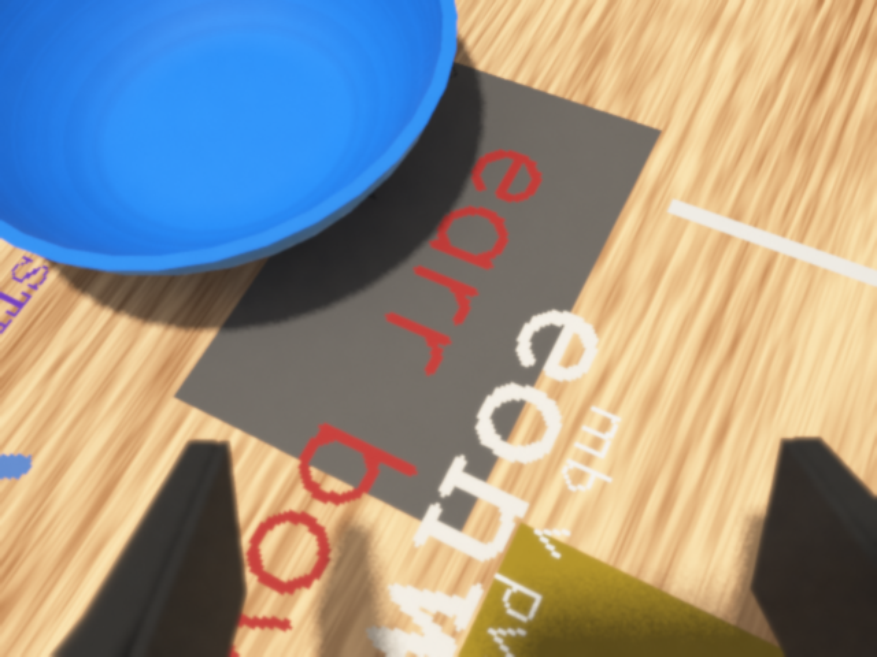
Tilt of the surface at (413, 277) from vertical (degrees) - 90 deg
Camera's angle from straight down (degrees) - 27 deg
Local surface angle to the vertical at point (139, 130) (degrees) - 90 deg
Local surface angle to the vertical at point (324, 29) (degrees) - 60 deg
